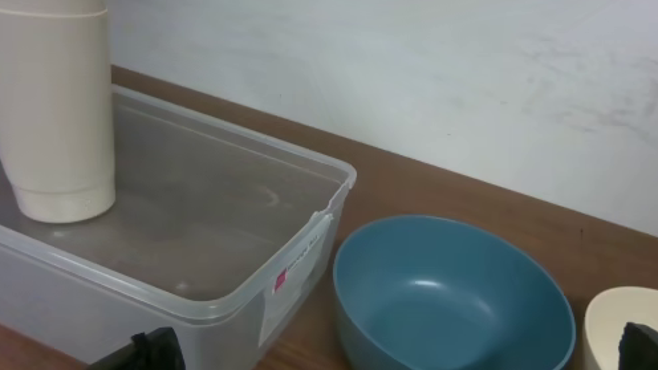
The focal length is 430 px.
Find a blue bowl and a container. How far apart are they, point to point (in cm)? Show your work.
Blue bowl: at (457, 334), depth ~ 34.4 cm
Container: at (198, 260), depth ~ 35.7 cm
Offset in the image plane ~ 22.1 cm
Depth offset = 35.7 - 34.4 = 1.3 cm
Total distance = sqrt(offset in the image plane**2 + depth offset**2) = sqrt(22.1**2 + 1.3**2) = 22.1 cm
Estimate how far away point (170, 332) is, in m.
0.092
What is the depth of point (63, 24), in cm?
28.4
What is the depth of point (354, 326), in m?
0.251
